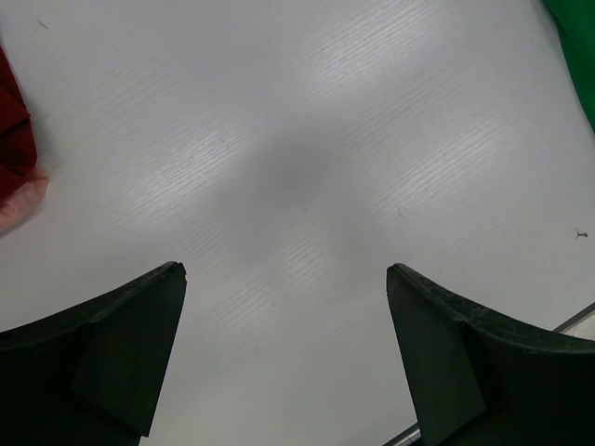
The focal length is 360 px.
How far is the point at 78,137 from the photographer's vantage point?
269 mm

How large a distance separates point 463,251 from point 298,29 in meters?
0.232

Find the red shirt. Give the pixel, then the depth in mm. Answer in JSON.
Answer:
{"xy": [15, 130], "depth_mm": 244}

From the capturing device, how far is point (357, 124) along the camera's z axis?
293 millimetres

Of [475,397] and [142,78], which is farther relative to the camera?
[142,78]

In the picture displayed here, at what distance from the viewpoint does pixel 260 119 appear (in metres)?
0.283

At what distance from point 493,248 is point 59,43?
0.384 m

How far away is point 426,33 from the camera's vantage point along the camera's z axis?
287mm

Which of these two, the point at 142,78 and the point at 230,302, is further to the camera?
the point at 230,302

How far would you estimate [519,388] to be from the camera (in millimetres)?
61

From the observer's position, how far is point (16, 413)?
63 millimetres

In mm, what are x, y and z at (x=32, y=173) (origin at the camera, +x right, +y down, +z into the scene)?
(-189, -39, 253)

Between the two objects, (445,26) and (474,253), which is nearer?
(445,26)

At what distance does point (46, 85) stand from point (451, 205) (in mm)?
330

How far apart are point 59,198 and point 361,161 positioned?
237mm

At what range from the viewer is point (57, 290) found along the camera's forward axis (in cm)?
28.7

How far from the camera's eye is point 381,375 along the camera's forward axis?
0.338m

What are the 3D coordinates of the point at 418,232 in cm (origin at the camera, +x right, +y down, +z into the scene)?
(10.3, 0.4, 31.6)
